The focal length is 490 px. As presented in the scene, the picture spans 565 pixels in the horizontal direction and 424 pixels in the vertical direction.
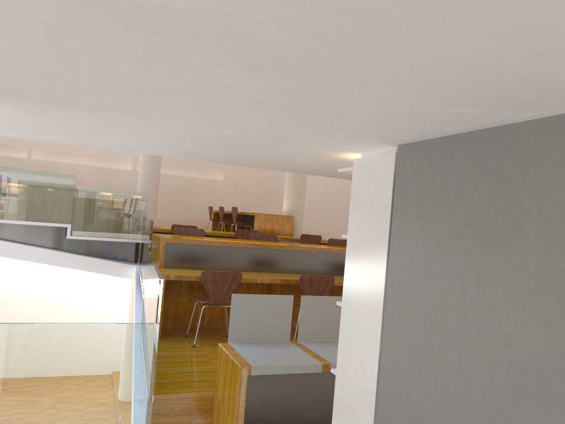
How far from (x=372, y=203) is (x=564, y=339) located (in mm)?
1034

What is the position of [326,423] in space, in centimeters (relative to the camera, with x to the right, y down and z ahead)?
(32, 155, 359)

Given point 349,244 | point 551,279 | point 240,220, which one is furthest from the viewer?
point 240,220

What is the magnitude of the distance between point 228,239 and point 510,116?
4.71m

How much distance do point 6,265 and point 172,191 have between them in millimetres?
3897

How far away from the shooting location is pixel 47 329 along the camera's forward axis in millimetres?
2821

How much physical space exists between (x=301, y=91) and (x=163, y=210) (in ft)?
35.4

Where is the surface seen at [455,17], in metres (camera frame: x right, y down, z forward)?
(0.28, -0.32, 0.79)

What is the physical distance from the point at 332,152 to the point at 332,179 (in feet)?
30.3

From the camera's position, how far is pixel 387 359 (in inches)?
77.3

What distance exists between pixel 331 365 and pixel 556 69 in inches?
94.7

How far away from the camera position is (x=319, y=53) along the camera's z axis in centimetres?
102

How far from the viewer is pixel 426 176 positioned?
6.03 ft

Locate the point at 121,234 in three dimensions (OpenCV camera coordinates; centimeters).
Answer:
(-259, 37, 787)

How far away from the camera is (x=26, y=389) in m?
2.79

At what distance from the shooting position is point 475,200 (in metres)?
1.59

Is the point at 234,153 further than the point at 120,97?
Yes

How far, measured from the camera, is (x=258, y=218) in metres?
8.77

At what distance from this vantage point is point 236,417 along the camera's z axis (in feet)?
9.26

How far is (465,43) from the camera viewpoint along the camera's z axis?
896mm

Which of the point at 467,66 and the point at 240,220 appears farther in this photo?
the point at 240,220

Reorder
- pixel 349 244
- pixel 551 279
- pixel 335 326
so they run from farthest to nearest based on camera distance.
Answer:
pixel 335 326 > pixel 349 244 > pixel 551 279

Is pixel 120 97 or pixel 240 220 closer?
pixel 120 97
